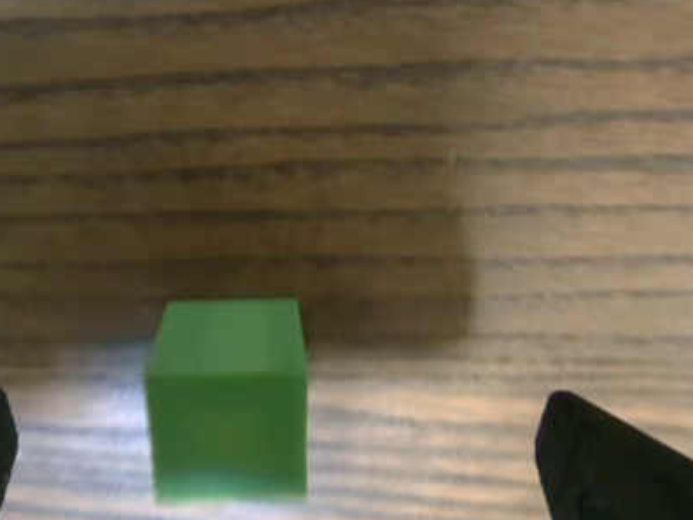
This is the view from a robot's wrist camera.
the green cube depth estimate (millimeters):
94
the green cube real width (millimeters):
26
